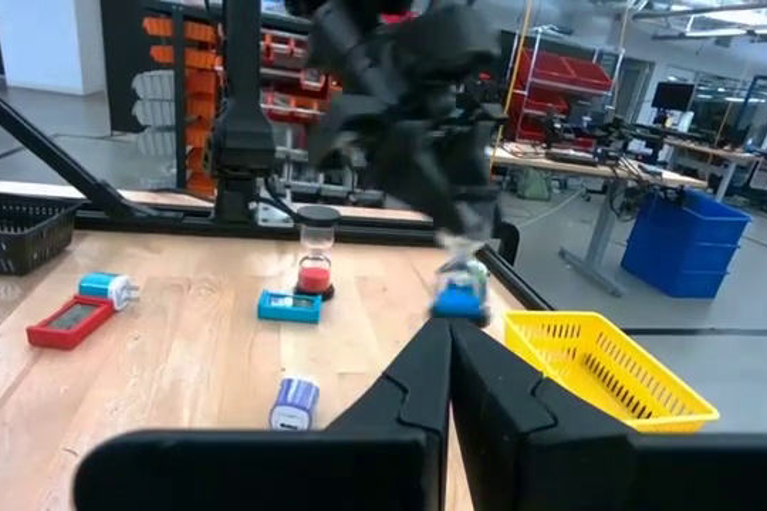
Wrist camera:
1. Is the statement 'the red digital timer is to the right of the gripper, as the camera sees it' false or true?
False.
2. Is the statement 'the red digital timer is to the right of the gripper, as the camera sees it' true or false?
False.
